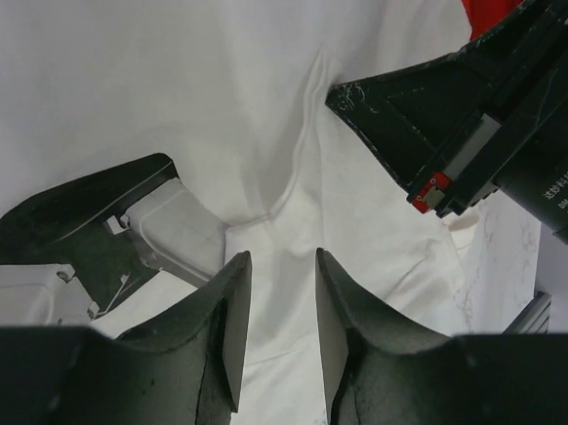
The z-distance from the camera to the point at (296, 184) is 22.7cm.
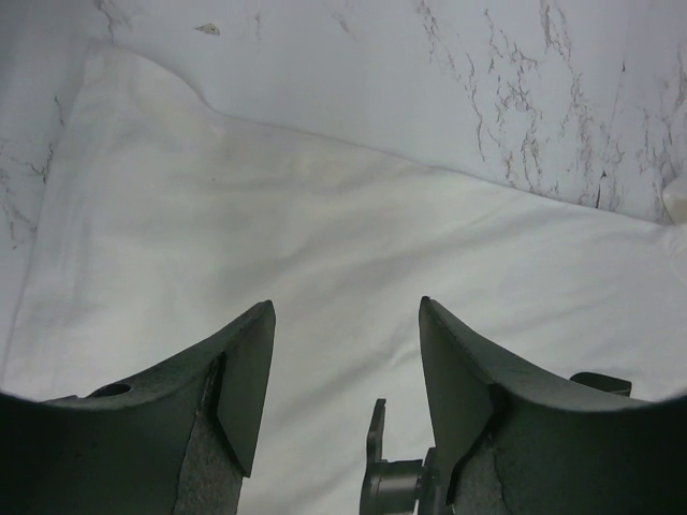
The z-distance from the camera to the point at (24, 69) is 19.2cm.
